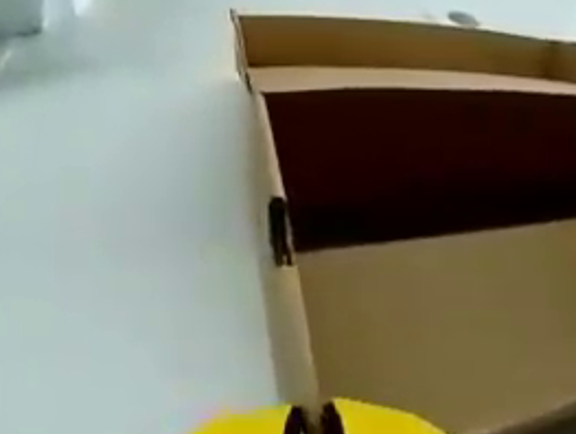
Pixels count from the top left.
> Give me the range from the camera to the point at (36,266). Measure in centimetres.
23.8
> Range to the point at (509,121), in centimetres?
21.6
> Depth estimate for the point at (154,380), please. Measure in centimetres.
20.1
